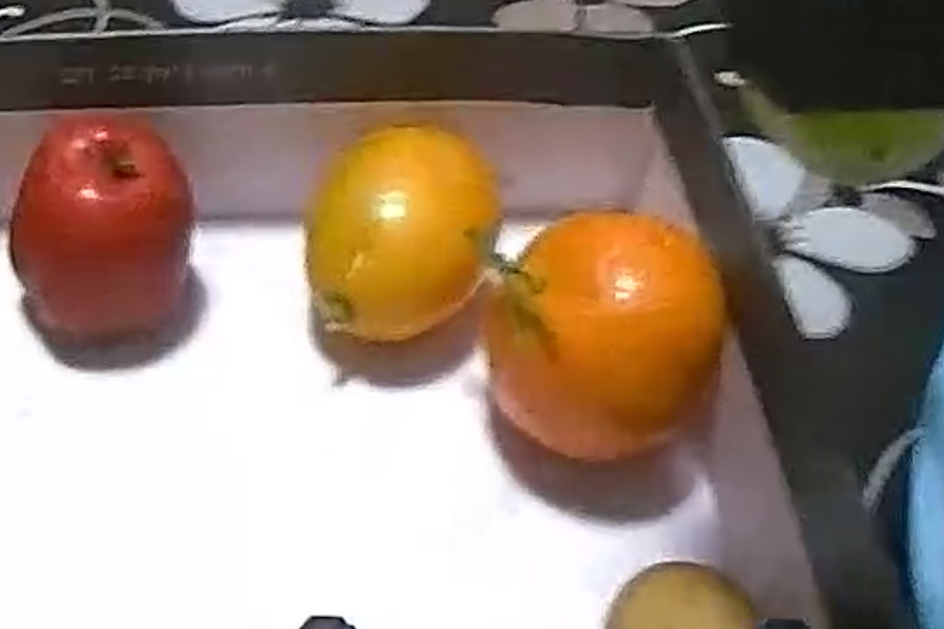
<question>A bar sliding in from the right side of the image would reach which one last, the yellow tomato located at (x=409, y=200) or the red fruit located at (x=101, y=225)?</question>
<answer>the red fruit</answer>
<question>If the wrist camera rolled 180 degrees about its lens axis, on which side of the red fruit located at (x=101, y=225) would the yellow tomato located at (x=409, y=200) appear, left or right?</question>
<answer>left</answer>
